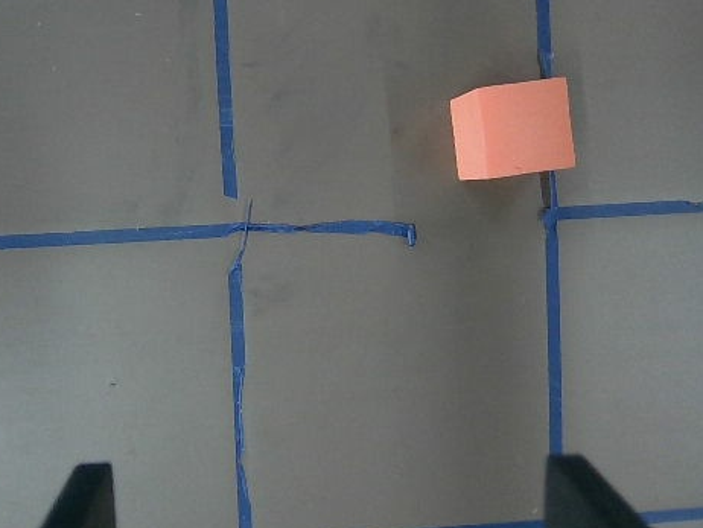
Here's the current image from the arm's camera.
gripper move toward the orange block at (510, 128) = 14 cm to the right, 9 cm up, 31 cm forward
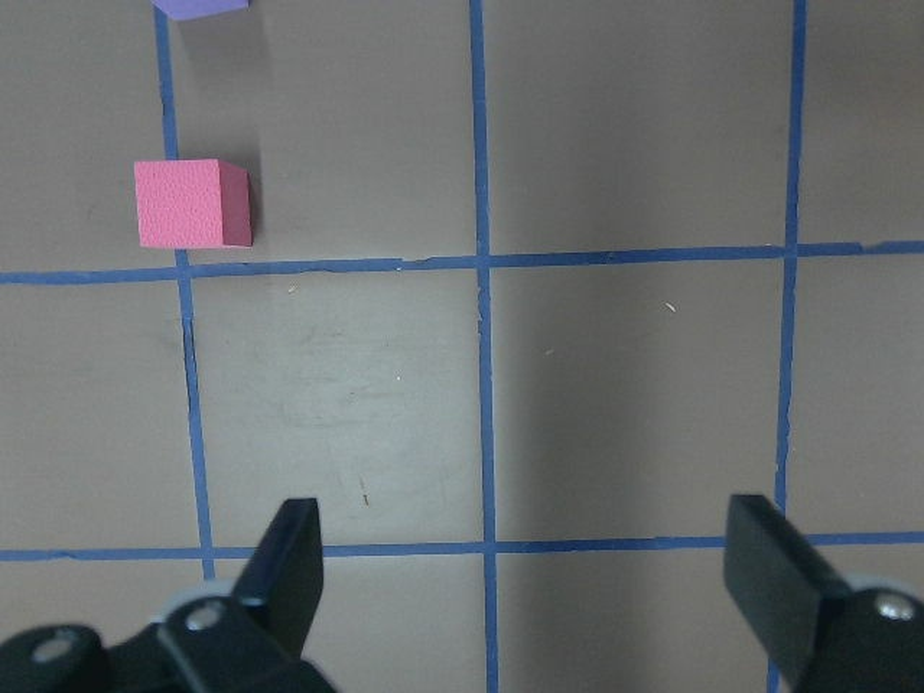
gripper move toward the pinkish-red block at (194, 202) = 21 cm to the left, 7 cm up, 33 cm forward
